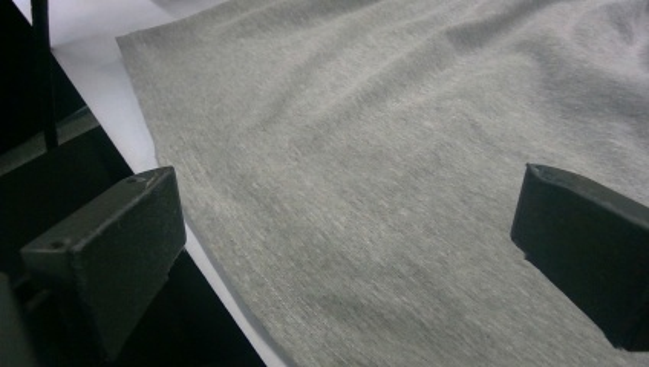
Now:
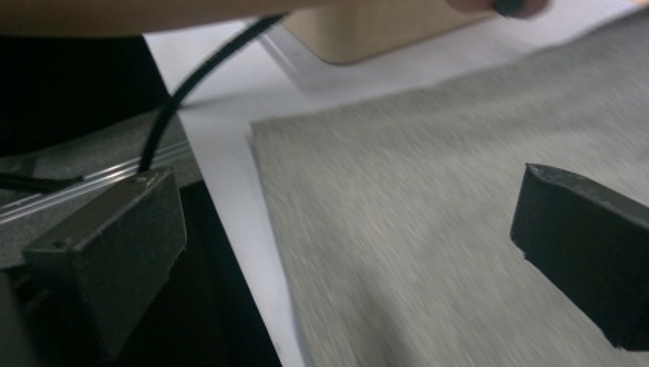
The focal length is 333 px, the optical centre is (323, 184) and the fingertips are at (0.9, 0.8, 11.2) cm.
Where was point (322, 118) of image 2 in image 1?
[184, 24]
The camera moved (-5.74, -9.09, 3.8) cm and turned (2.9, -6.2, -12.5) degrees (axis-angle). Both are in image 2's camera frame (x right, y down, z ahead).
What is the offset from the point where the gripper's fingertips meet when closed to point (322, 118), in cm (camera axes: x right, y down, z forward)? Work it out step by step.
Same point in image 1: (184, 24)
Lens distortion: small
With the camera's turn undone = (184, 24) rotated by (-2.9, 6.2, 12.5) degrees = (261, 28)
Disparity in y = 28 - 118 = -90 px
Pixels from centre = 28 - 184 = -156 px
Depth = (focal length * move down - pixels from centre * move ahead) / disparity = (333 * (-9.09) - (-156) * 3.8) / (-90) = (-3026.97 - (-592.8)) / (-90) = -2434.17 / (-90) = 27.0 cm
Right of the camera = (x - centre x) * depth / focal length = (322 - 323) * 27.0 / 333 = -0.1 cm
Down from the camera = (y - centre y) * depth / focal length = (118 - 184) * 27.0 / 333 = -5.4 cm
Offset = (right, down, depth) - fingertips = (-0.1, -5.4, 27.0) - (0.9, 0.8, 11.2) = (-1.0, -6.2, 15.8) cm
Between the fingers? no
